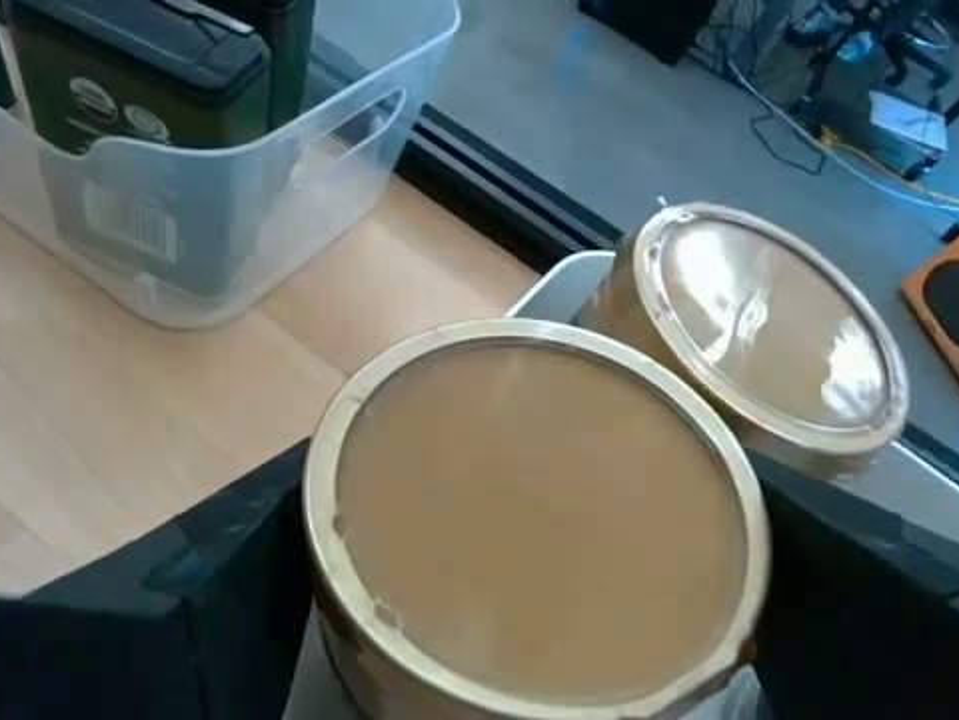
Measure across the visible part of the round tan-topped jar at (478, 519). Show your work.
Real span ≈ 5.9 cm
Edge pixels: (304, 519), (766, 519)
Span in pixels = 766 - 304 = 462 px
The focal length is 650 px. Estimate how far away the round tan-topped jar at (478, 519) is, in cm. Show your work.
Distance = focal length * real span / span in pixels = 650 * 5.9 / 462 = 8.3 cm
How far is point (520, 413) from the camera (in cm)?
9.2
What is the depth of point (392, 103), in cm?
21.6
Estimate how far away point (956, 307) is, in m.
2.016
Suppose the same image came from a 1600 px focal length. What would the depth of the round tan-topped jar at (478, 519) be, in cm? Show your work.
Distance = focal length * real span / span in pixels = 1600 * 5.9 / 462 = 20.4 cm
